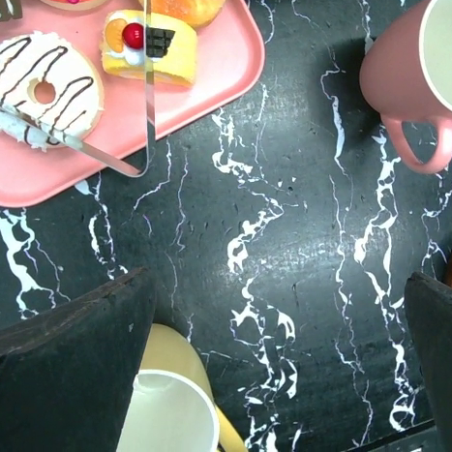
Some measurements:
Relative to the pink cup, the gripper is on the left.
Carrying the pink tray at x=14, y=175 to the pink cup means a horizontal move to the right in the frame.
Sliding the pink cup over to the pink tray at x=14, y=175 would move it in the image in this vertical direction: down.
